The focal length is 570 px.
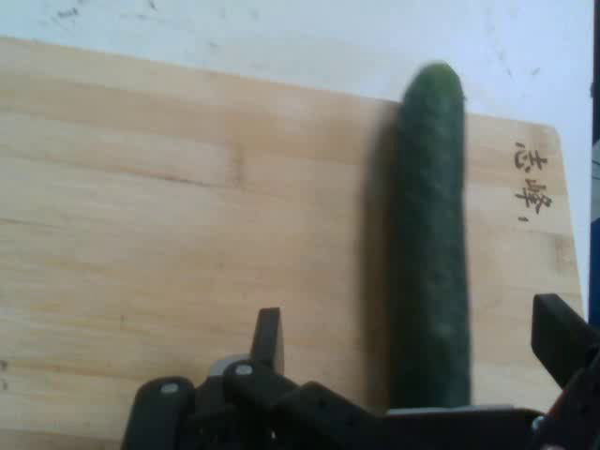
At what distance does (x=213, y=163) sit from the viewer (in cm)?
25.2

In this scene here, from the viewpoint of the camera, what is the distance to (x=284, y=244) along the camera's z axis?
0.245 metres

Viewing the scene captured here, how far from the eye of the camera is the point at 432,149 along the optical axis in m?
0.245

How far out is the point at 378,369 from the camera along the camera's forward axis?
0.232 meters

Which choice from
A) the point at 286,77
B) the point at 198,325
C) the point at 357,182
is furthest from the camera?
the point at 286,77

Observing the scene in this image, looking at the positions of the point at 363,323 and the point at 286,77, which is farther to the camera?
the point at 286,77

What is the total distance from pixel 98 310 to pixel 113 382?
1.10 inches

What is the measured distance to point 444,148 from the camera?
24.5 cm

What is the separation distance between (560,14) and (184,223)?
288 mm

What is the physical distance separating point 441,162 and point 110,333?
0.151 metres

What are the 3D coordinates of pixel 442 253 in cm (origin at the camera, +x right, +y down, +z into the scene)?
(5.7, 1.2, 23.0)

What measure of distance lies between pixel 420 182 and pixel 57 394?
0.164 m

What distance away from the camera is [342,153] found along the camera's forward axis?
0.874 ft

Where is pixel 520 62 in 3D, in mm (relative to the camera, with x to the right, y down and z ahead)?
(134, -99, 349)

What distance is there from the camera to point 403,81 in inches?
12.95

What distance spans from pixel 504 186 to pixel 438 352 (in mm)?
99

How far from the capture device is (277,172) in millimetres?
256

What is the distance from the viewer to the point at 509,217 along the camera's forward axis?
0.267 meters

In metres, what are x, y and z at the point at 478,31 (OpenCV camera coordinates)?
(0.110, -0.120, 0.355)

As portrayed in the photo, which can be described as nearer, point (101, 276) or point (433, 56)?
point (101, 276)

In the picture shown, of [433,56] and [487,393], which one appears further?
[433,56]

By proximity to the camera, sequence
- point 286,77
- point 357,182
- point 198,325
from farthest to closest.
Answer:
1. point 286,77
2. point 357,182
3. point 198,325

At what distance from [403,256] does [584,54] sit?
8.65 inches
